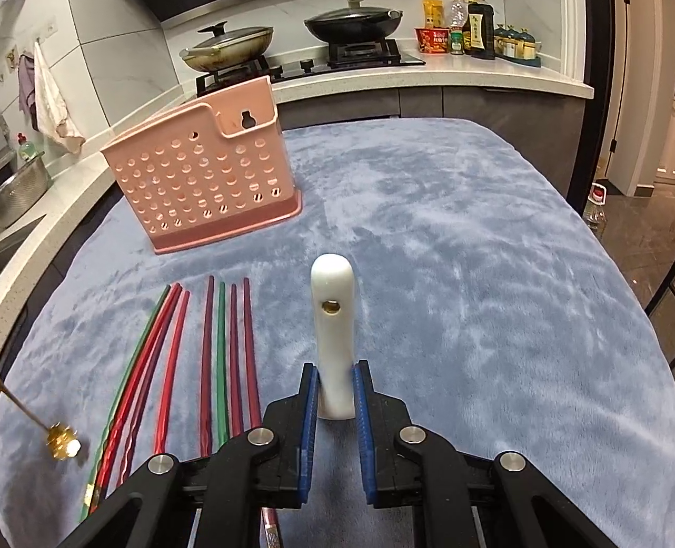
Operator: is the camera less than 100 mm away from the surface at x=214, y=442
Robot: no
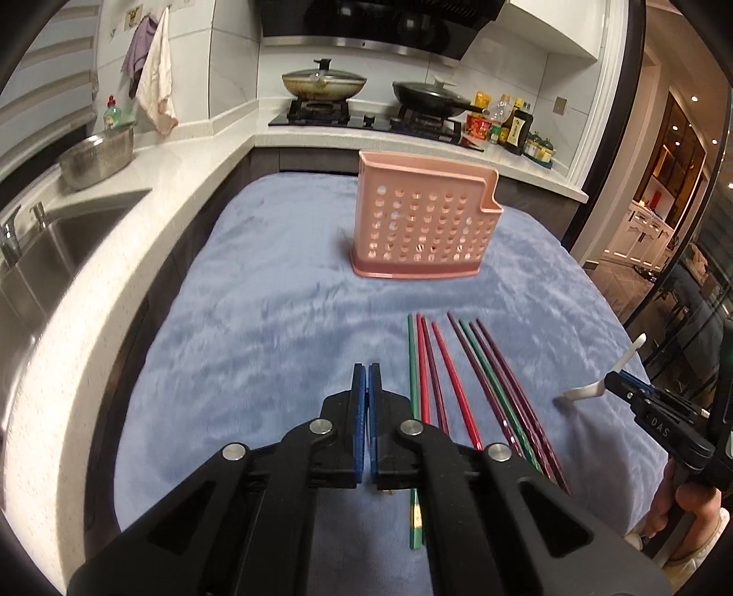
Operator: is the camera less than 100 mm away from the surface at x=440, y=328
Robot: no
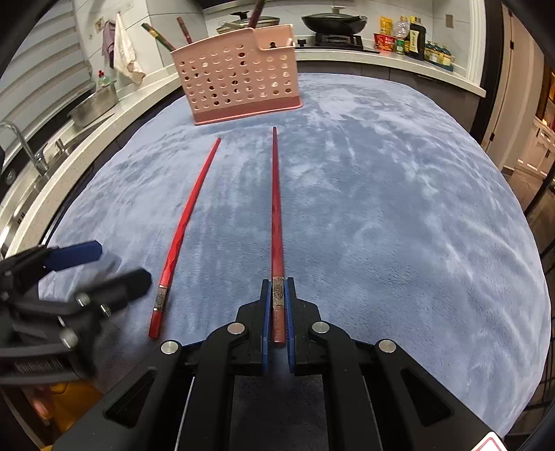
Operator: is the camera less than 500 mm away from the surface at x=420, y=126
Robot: yes
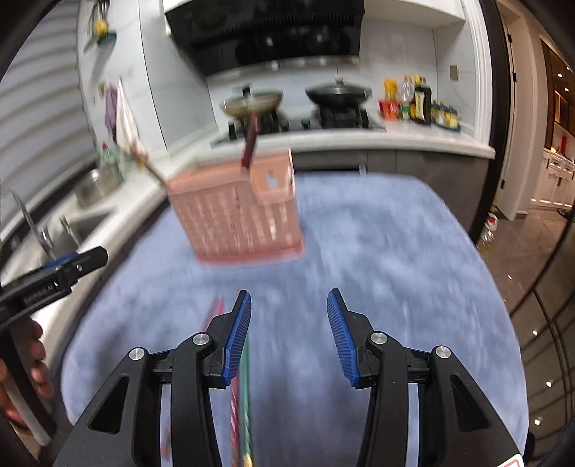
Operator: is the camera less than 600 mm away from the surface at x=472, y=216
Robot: no
